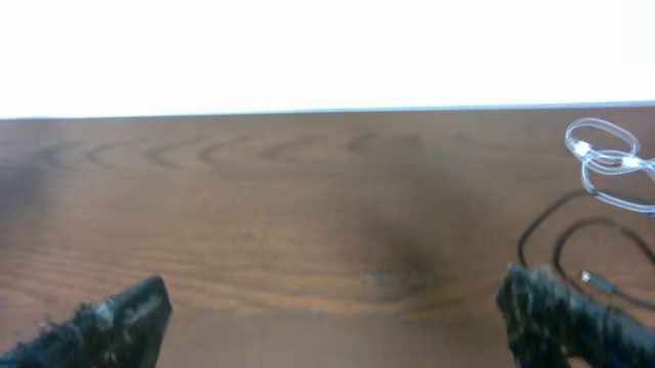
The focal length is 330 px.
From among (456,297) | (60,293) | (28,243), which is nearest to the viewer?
(456,297)

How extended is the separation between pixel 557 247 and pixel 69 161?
734 mm

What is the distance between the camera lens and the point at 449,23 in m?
0.459

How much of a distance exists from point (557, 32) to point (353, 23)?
285 mm

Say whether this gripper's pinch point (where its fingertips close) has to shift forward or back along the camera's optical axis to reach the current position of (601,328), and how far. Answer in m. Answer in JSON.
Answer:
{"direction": "back", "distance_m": 0.033}

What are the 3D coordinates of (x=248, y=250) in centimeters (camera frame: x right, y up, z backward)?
(-9.7, -8.7, -42.4)

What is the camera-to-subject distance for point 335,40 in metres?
0.488

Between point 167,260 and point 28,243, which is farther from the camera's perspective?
point 28,243

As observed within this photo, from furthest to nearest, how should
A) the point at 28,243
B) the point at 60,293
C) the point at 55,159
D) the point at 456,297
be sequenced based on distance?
the point at 55,159, the point at 28,243, the point at 60,293, the point at 456,297

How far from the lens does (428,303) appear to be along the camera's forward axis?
0.368 metres

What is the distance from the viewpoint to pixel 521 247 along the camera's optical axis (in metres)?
0.400

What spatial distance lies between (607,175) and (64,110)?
2.995 feet

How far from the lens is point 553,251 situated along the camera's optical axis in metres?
0.393

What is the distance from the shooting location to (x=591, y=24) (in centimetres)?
44.9

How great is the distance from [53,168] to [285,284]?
0.452 meters

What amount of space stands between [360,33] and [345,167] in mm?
195

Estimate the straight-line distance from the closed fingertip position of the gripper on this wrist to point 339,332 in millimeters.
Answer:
290

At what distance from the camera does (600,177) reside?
1.494ft

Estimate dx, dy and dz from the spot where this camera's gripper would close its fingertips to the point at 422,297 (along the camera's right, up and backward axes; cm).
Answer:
(11.0, -9.5, -27.7)

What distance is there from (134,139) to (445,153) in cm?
51.8

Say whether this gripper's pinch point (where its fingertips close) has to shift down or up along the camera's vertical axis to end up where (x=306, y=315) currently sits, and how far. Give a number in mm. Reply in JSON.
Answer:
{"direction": "down", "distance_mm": 113}

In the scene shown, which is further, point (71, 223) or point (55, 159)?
point (55, 159)

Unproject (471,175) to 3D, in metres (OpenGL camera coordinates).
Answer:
(0.210, 0.010, -0.474)

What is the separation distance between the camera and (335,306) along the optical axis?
0.373m

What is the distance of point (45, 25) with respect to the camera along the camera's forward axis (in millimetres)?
495

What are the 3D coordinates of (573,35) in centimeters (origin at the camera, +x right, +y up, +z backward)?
(35.0, 20.7, -46.2)
